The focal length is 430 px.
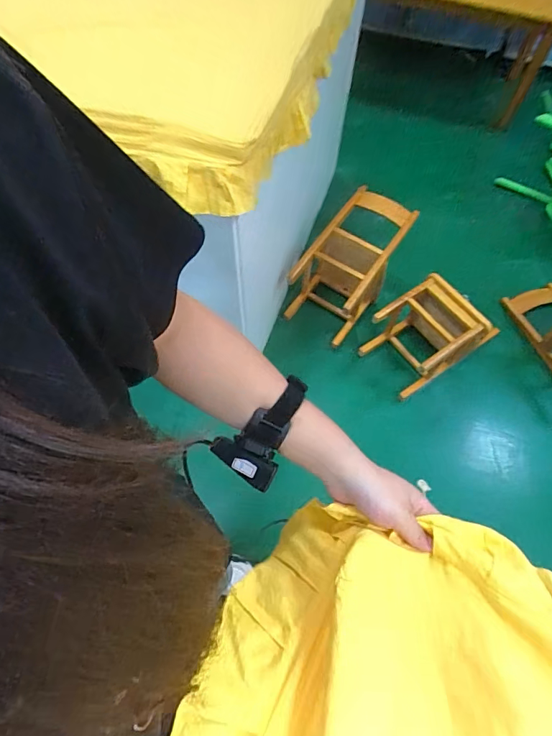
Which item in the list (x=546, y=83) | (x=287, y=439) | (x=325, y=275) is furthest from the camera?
(x=546, y=83)

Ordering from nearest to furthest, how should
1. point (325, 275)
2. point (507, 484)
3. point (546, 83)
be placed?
1. point (507, 484)
2. point (325, 275)
3. point (546, 83)

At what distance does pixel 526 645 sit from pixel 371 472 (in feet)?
0.62

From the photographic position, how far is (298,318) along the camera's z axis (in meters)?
1.76

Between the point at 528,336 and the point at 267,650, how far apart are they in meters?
1.65

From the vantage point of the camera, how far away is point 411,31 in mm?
2162

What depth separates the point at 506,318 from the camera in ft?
5.88

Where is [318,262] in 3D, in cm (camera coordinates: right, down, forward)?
(15.5, -38.8, 157.8)

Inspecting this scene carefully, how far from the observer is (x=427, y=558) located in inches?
16.31

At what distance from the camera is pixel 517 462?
146.8 centimetres

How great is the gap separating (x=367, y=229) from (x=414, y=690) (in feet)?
5.12

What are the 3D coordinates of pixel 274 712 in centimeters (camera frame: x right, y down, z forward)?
(-0.1, 28.3, 35.2)

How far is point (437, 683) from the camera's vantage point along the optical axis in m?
0.39

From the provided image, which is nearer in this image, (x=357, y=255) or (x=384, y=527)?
(x=384, y=527)

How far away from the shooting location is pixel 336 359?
170.4 centimetres

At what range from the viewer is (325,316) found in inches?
68.57

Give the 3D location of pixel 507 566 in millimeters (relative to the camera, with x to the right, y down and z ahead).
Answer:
(211, 181, 390)

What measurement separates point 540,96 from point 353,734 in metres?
2.47

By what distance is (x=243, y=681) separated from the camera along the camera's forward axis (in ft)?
1.19

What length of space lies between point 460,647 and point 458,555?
0.07 meters

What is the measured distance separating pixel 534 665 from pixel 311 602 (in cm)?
19.1

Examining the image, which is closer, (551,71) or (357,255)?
(357,255)

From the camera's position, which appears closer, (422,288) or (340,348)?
(422,288)
